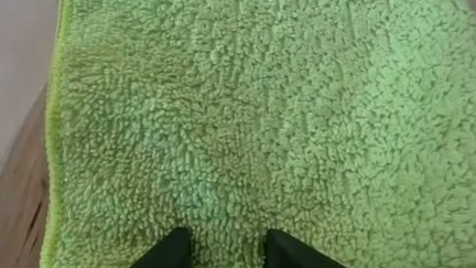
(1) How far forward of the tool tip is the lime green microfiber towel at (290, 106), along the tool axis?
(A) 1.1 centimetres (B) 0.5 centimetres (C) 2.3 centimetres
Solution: C
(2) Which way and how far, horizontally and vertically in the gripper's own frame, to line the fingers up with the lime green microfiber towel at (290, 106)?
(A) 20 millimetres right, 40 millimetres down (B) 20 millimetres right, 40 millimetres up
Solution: B
